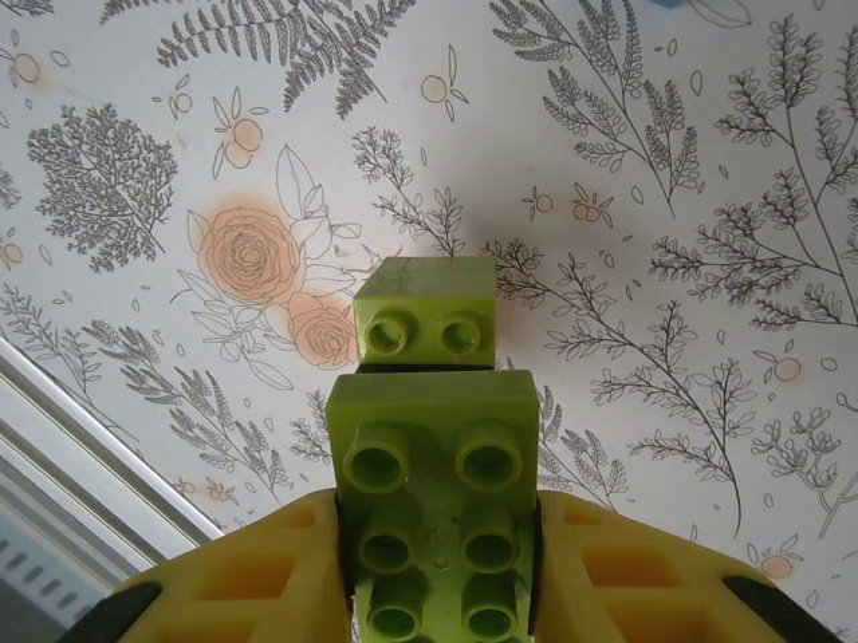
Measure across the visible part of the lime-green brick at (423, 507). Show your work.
True size ≈ 3.2 cm
Endpoints: (339, 507), (535, 507)
Size in pixels = 535 - 339 = 196 px
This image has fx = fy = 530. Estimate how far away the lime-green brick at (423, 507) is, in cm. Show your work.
Distance = focal length × true size / size in pixels = 530 × 3.2 / 196 = 8.7 cm
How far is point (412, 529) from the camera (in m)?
0.084
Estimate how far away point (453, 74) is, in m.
0.167
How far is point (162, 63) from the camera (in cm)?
17.6
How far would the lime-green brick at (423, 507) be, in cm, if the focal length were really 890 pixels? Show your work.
Distance = focal length × true size / size in pixels = 890 × 3.2 / 196 = 14.5 cm
